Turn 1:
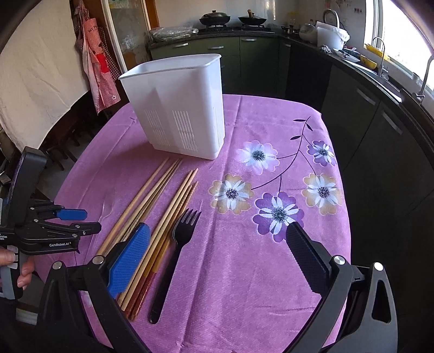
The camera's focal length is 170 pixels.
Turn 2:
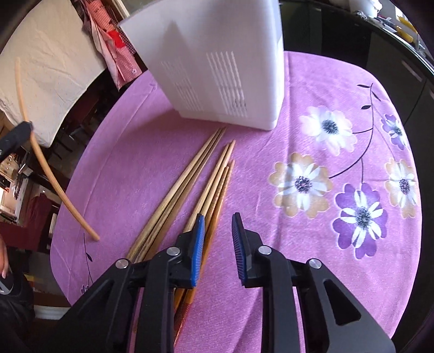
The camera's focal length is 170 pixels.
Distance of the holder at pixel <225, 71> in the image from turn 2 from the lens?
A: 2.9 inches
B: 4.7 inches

B

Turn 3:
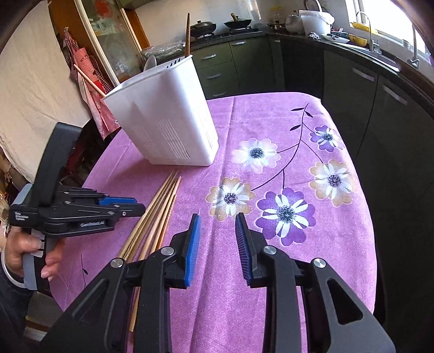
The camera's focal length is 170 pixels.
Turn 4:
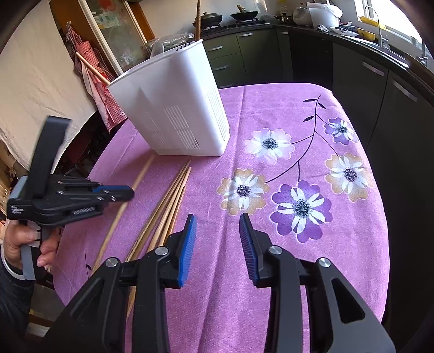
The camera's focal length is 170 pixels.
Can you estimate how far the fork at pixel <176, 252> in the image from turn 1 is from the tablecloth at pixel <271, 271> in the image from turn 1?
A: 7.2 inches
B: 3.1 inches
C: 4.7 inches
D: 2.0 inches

C

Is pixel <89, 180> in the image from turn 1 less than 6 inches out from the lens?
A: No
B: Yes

A

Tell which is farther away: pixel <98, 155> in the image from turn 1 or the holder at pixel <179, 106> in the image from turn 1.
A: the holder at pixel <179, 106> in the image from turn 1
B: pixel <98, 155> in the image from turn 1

B

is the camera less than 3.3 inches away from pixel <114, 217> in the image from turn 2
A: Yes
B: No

B

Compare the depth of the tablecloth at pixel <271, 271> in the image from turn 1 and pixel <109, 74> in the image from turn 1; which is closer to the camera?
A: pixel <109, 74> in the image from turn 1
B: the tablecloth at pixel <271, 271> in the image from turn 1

B

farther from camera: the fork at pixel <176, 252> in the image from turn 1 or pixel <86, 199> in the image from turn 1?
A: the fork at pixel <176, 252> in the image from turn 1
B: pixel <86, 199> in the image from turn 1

B

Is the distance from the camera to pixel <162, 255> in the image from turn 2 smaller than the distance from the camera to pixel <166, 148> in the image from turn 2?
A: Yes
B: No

A

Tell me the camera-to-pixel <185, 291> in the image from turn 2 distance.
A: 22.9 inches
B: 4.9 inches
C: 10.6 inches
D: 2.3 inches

B

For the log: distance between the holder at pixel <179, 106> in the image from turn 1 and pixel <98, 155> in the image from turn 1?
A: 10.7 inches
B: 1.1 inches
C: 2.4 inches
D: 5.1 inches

A

